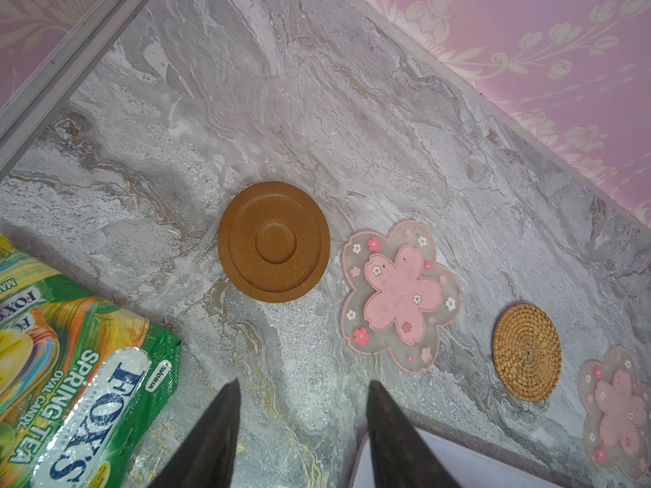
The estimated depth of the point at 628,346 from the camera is 43.1 cm.
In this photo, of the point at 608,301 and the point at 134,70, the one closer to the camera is the point at 134,70.
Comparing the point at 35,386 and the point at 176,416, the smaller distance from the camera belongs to the point at 35,386.
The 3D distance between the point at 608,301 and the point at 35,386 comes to 65.5 cm.
